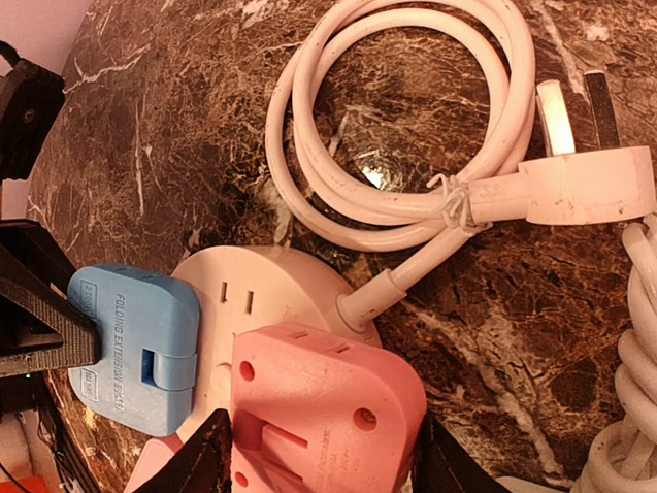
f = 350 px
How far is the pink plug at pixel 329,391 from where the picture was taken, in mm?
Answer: 77mm.
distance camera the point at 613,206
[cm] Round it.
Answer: 6cm.
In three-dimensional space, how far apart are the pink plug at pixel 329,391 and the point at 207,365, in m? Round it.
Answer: 0.07m.
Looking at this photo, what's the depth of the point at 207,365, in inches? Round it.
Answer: 5in.
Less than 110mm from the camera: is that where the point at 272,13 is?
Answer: Nope.
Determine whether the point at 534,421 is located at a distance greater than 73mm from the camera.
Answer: Yep.
